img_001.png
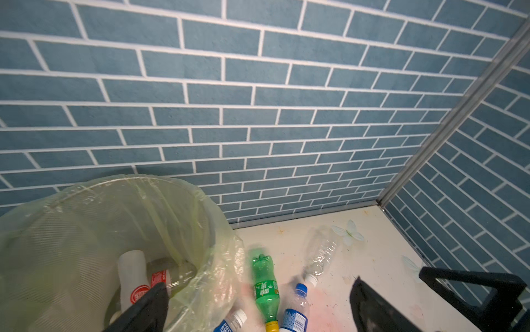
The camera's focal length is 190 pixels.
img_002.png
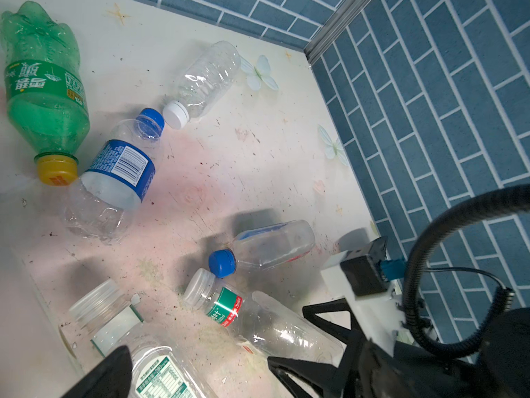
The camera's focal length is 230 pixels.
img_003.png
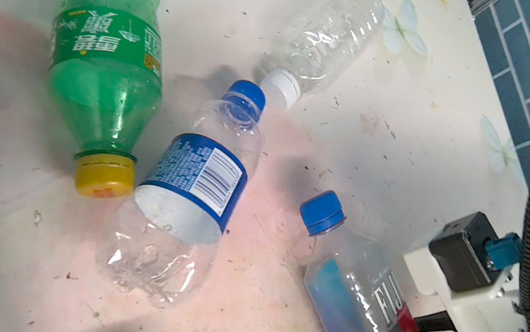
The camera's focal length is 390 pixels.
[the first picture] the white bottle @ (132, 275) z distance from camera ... 15 inches
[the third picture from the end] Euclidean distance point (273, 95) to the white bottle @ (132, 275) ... 18 inches
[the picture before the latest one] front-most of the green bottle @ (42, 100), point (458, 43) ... The green bottle @ (42, 100)
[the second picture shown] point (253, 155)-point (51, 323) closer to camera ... Point (51, 323)
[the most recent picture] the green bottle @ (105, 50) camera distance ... 9 inches
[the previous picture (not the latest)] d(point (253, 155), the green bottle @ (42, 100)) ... 11 inches
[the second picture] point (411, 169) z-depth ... 23 inches
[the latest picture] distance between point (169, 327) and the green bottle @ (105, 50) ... 6 inches
